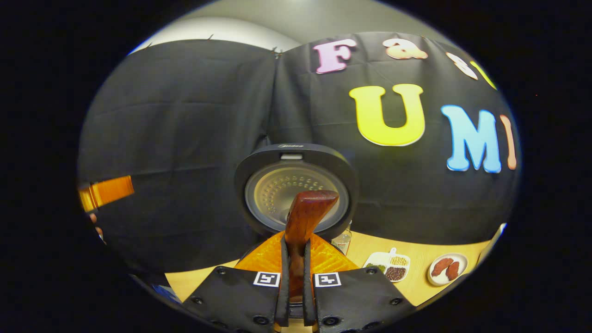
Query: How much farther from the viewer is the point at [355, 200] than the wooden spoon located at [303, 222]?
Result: 0.162m
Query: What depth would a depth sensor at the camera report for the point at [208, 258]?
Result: 0.635m
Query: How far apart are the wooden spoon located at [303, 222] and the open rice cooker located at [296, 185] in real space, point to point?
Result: 0.177m
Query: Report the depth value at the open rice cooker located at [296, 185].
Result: 0.272m
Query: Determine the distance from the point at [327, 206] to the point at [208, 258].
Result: 0.992m
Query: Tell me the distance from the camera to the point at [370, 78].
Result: 0.570m
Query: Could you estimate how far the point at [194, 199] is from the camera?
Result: 0.649m
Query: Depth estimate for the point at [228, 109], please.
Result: 0.783m
